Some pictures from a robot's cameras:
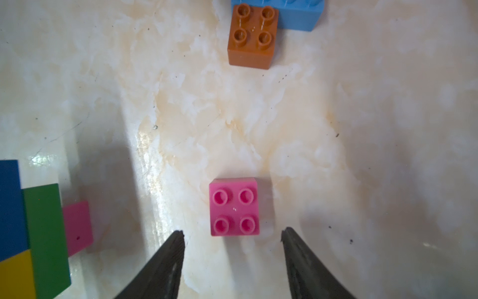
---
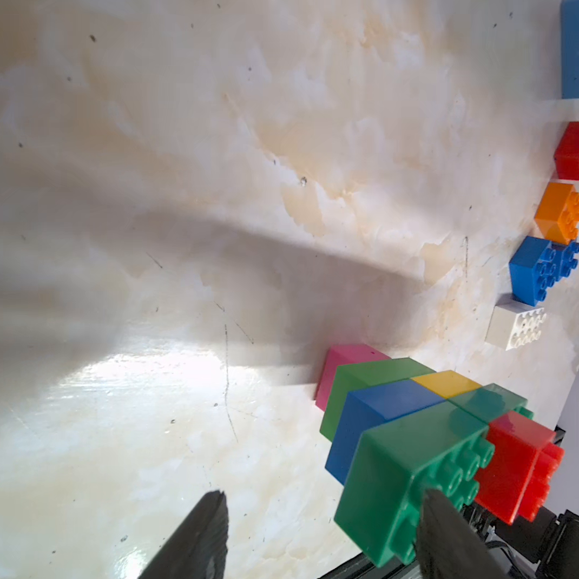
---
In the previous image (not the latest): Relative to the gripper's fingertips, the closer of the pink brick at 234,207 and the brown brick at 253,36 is the pink brick.
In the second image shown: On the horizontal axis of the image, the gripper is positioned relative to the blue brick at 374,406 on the left.
